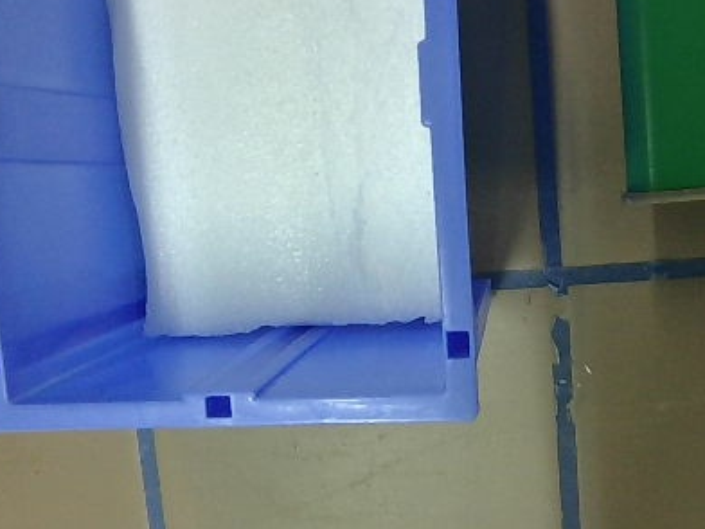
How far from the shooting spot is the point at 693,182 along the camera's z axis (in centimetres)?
34.4

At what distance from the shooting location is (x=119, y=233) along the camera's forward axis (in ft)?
1.424

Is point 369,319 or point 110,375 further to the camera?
point 369,319

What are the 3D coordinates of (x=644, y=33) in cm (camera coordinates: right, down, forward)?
(12.2, -9.6, 34.3)

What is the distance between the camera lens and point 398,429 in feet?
1.500

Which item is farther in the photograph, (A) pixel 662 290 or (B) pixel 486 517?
(B) pixel 486 517

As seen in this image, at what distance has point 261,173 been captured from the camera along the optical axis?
42.3 centimetres

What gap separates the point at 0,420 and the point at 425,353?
17.8 centimetres

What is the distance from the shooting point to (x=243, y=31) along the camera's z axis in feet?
1.371

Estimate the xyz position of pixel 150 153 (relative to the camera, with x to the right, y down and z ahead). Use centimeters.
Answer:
(-10.2, -5.6, 43.3)

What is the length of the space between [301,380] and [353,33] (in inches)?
6.80

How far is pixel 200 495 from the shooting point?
1.594 ft

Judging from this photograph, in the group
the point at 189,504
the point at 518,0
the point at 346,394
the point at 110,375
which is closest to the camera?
the point at 346,394

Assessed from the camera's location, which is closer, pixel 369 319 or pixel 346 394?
pixel 346 394

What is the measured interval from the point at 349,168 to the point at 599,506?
0.737 feet

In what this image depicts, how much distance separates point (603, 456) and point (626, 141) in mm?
176

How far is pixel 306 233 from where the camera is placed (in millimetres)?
422

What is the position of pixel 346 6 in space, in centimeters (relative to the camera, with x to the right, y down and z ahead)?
(-0.3, -12.4, 40.7)

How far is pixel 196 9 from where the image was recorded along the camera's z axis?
16.61 inches

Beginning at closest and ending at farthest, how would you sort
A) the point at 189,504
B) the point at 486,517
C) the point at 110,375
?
the point at 110,375
the point at 486,517
the point at 189,504

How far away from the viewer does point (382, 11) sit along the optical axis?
403 mm

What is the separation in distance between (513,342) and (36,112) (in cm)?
25.5

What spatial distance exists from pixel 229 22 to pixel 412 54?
92mm
